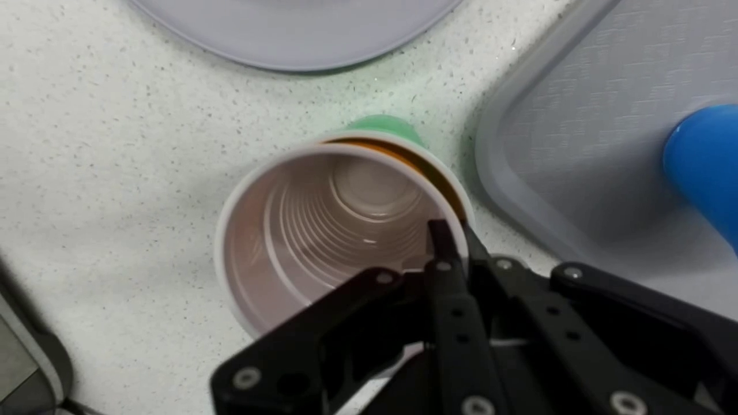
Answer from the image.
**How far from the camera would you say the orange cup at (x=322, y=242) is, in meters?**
0.211 m

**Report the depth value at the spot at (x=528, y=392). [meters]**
0.082 m

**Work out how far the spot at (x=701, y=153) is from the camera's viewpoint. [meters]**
0.235 m

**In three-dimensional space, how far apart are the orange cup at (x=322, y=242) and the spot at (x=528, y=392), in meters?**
0.141 m

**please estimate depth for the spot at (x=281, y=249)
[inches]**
7.3 in

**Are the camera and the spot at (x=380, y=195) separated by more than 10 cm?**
yes

